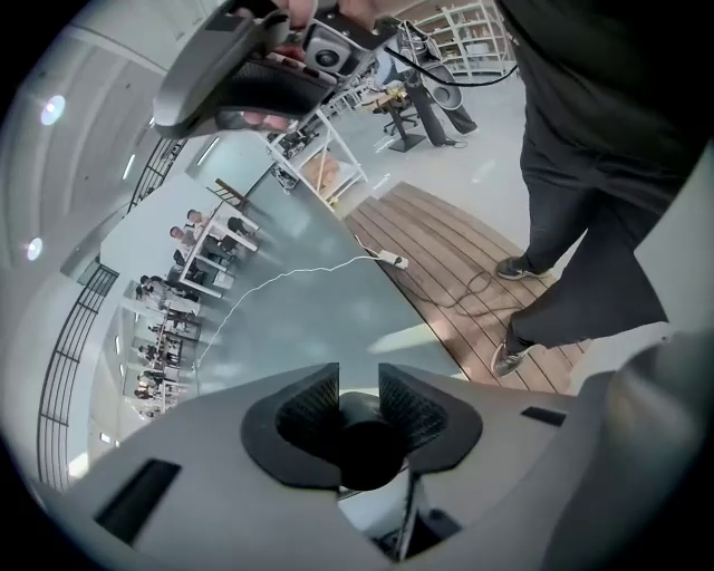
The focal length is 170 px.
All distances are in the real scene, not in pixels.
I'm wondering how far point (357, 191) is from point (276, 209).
143.6 centimeters.
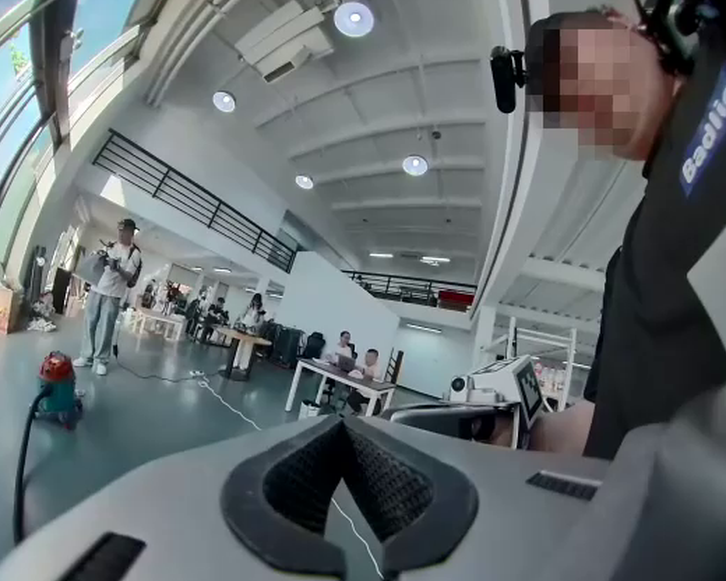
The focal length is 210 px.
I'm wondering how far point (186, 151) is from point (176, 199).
122.1 centimeters.
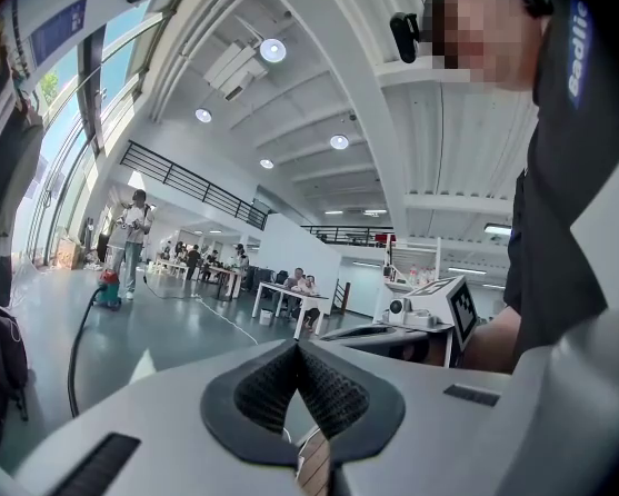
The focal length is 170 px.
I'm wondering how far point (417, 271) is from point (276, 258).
555.7 centimeters.
